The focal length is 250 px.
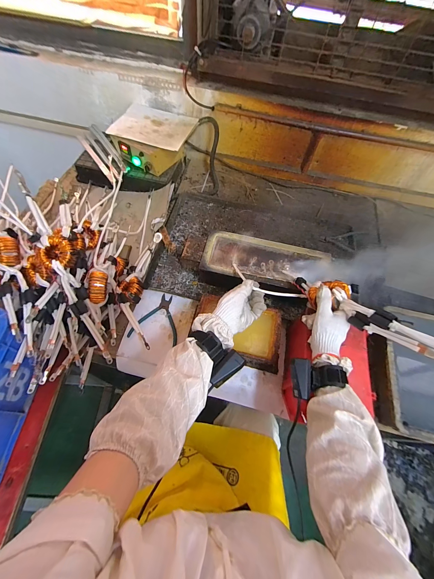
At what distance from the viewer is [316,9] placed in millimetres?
651

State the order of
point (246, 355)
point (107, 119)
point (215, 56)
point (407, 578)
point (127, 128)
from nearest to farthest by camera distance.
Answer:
point (407, 578) → point (246, 355) → point (215, 56) → point (127, 128) → point (107, 119)

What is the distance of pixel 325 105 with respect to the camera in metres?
0.77

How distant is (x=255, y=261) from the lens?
0.66 meters

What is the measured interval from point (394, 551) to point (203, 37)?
1085 millimetres

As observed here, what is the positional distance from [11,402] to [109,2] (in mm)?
1170

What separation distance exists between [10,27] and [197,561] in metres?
1.49

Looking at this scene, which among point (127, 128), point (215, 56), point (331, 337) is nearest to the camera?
point (331, 337)

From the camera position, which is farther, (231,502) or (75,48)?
(75,48)

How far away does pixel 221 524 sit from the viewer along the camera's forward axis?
12.75 inches

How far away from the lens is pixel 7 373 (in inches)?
20.74

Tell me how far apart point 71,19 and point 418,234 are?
1.35m

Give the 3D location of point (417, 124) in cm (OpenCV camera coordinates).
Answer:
(61.5, -50.5, 75.6)

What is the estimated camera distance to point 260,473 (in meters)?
0.51

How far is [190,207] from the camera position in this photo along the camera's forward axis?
33.64 inches

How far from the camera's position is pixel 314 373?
444 millimetres

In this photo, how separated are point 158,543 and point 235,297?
1.141 feet

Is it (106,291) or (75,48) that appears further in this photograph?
(75,48)

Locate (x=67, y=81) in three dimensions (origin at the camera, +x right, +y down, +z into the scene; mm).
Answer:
(-549, -761, 906)

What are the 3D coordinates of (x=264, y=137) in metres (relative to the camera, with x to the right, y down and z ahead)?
(0.172, -0.550, 0.891)

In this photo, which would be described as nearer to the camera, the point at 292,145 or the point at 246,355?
the point at 246,355

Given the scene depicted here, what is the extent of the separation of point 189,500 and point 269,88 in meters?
1.11

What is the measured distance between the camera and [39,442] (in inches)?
22.53
